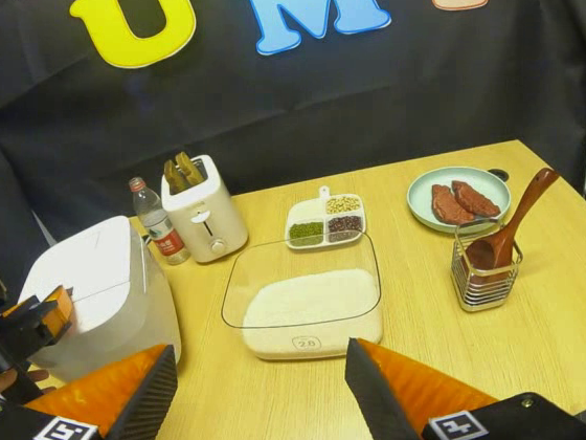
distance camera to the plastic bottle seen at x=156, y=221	616 millimeters
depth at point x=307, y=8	662 millimeters
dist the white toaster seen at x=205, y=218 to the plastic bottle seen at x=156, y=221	109 millimeters
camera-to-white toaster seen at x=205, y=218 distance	596 millimeters
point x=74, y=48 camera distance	627 millimeters
